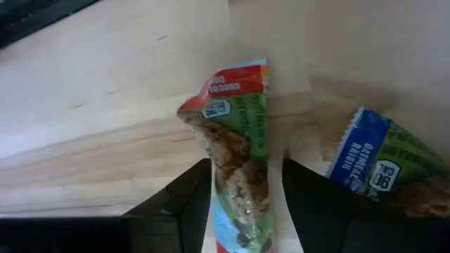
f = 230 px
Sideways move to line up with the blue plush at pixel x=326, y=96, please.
not visible

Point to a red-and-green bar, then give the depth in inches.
x=239, y=148, 3.7 inches

